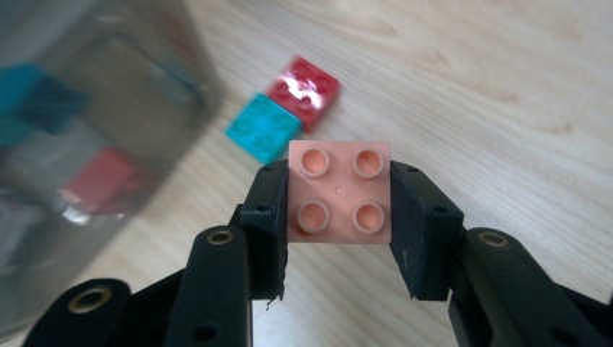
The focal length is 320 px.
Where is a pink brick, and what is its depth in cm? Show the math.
Pixel: (339, 208)
Opposite edges: (339, 241), (341, 142)
Size in the image = sqrt((341 - 339)**2 + (241 - 142)**2) = 99 px
True size ~ 3.4 cm
Depth = focal length * true size / size in the image = 320 * 3.4 / 99 = 11.0 cm
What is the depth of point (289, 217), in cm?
10.5
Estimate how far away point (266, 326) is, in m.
0.17
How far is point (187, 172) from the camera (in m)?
0.19
